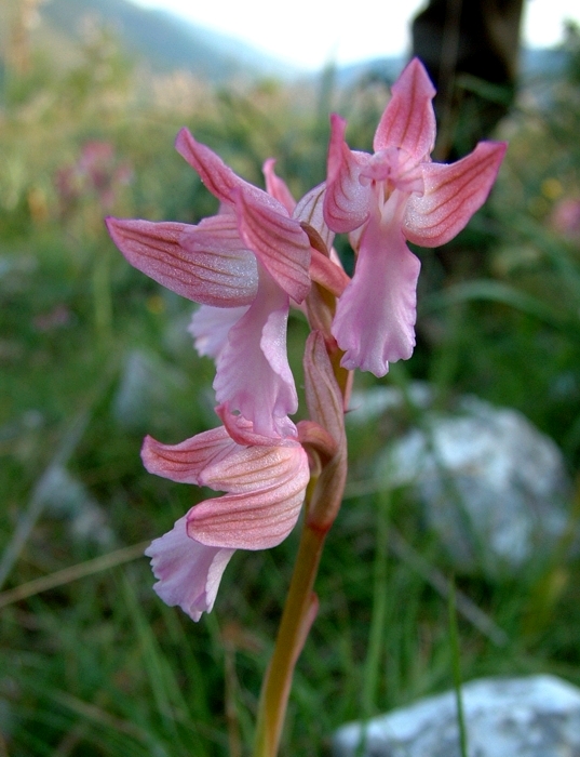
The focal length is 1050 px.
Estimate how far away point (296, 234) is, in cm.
10.7
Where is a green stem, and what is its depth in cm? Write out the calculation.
Location: (290, 643)
Edges: (261, 756), (313, 529)
Apparent size = sqrt((313 - 261)^2 + (756 - 529)^2) = 233 px
Physical size: about 2.7 cm
Depth = focal length * physical size / apparent size = 1050 * 2.7 / 233 = 12.2 cm
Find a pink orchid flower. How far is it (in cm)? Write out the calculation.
Location: (395, 218)
Edges: (363, 370), (426, 71)
Apparent size = sqrt((426 - 363)^2 + (370 - 71)^2) = 306 px
Physical size: about 3.1 cm
Depth = focal length * physical size / apparent size = 1050 * 3.1 / 306 = 10.6 cm
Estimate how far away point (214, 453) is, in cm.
11.5
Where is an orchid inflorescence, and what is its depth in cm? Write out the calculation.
Location: (253, 323)
Edges: (172, 605), (415, 58)
Apparent size = sqrt((415 - 172)^2 + (605 - 58)^2) = 599 px
Physical size: about 6.3 cm
Depth = focal length * physical size / apparent size = 1050 * 6.3 / 599 = 11.0 cm
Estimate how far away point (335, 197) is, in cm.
10.6
